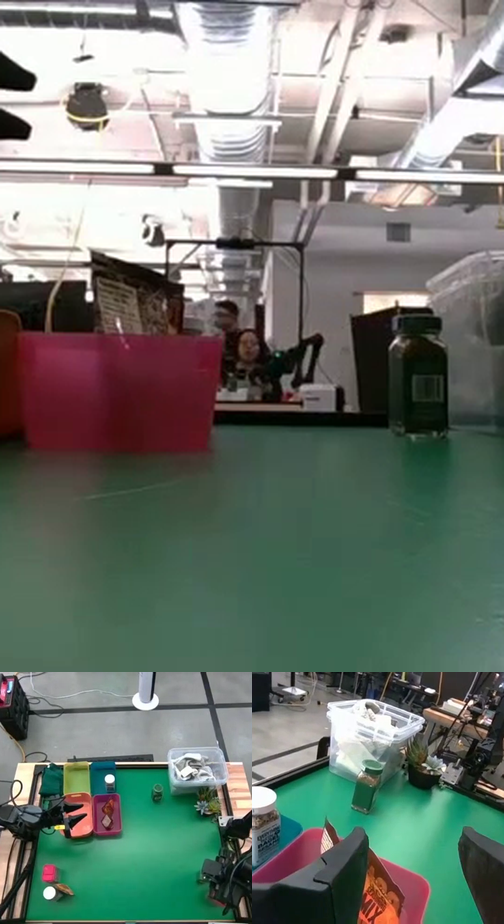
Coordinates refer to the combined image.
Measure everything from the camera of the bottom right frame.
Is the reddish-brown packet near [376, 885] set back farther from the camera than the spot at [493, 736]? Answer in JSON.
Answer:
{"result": false}
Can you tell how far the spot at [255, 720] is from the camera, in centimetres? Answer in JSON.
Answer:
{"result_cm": 291.9}
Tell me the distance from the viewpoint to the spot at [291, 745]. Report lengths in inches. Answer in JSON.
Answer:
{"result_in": 101.8}
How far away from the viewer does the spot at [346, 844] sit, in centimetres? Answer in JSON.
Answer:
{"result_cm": 8.5}
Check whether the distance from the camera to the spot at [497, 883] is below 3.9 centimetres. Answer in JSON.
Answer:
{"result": false}
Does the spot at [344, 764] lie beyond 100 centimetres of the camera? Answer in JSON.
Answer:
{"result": false}
